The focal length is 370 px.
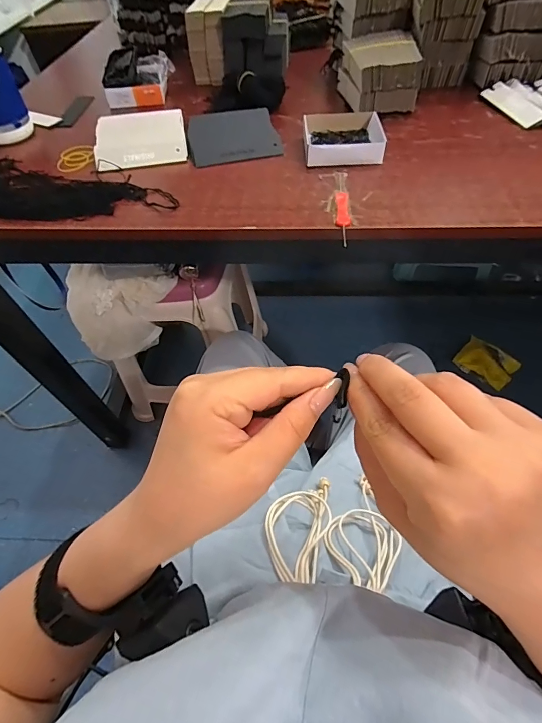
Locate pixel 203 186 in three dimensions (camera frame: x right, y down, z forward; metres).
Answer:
(-0.090, -0.232, 0.496)

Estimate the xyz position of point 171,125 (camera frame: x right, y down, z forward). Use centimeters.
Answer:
(-15.1, -35.9, 57.0)

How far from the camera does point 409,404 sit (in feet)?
0.47

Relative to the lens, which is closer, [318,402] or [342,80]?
[318,402]

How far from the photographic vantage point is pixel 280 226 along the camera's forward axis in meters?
0.43

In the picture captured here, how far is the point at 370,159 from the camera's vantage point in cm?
50.4

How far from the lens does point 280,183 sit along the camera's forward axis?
0.49m

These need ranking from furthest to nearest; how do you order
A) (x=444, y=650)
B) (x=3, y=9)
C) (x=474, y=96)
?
(x=3, y=9) → (x=474, y=96) → (x=444, y=650)

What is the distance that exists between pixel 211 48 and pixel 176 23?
0.21m

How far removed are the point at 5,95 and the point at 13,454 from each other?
3.009ft

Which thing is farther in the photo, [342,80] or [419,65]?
[342,80]

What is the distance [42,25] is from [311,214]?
8.110ft

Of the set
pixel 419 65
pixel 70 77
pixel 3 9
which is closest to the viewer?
pixel 419 65

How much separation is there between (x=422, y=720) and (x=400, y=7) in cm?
84.6

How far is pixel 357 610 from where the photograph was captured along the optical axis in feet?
0.62

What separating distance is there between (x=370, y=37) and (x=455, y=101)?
174 mm

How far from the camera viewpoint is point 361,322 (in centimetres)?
143.7

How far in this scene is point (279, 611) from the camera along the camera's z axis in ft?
0.59

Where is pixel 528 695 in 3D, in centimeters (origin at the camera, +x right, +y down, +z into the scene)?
(11.7, 15.1, 16.9)

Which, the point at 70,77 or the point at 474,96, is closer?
the point at 474,96

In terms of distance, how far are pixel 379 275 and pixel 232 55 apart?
917mm

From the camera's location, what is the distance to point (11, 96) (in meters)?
0.56

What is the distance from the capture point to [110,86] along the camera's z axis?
645 millimetres
